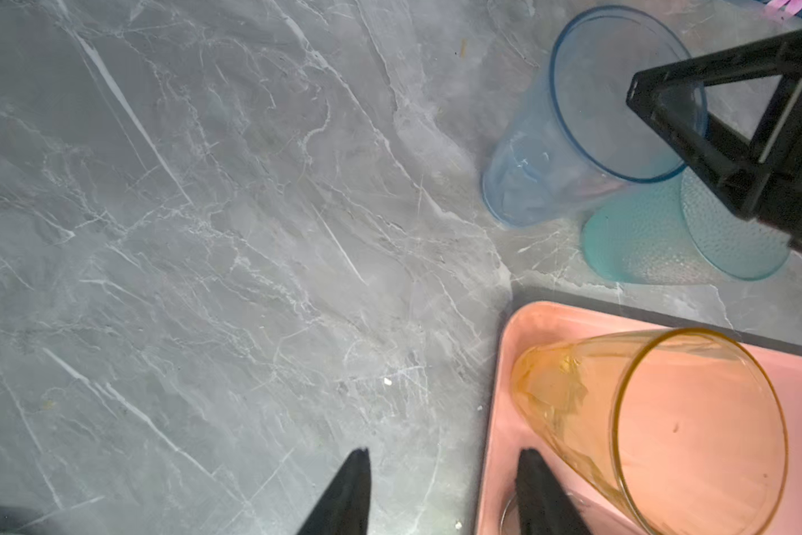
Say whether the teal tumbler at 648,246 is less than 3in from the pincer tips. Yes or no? No
